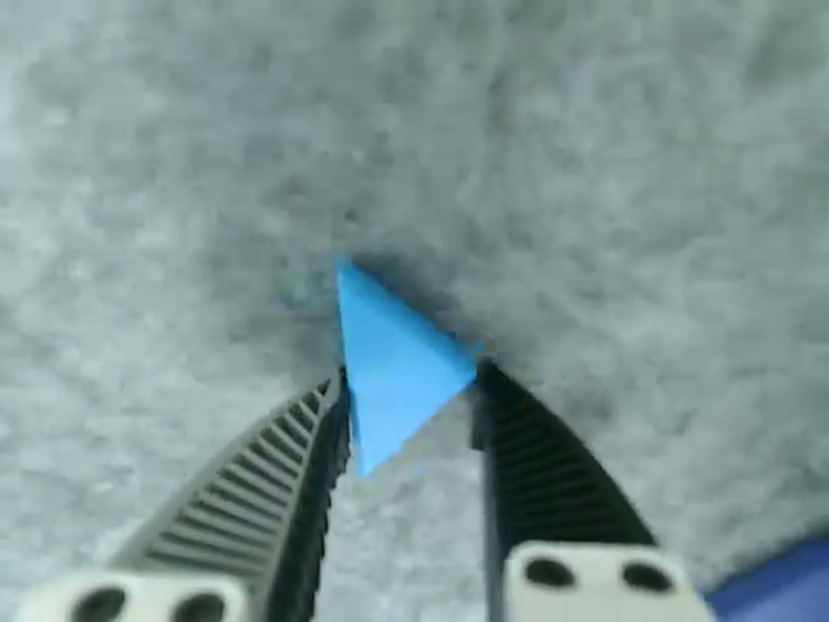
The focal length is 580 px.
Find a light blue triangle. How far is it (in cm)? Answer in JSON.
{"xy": [391, 364], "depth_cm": 10.7}
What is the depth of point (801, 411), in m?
0.123
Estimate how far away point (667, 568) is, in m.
0.075
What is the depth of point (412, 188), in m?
0.098
